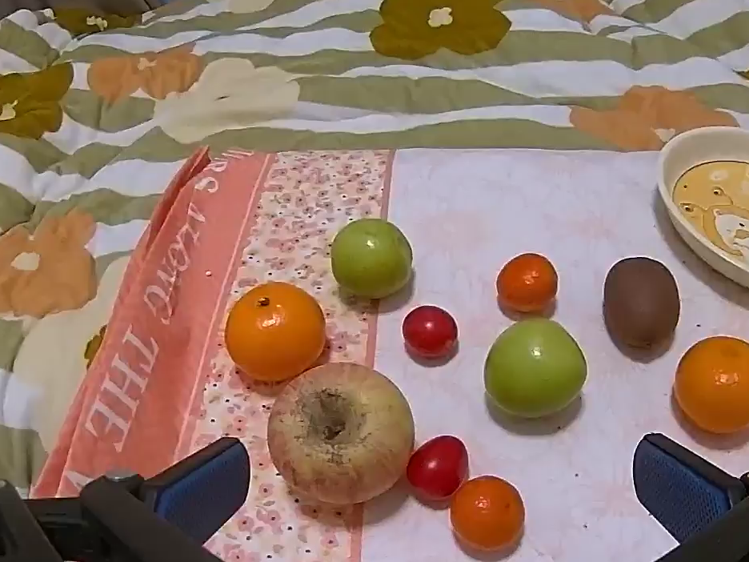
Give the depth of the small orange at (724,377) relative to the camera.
approx. 30.5 centimetres
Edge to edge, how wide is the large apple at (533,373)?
approx. 5.5 centimetres
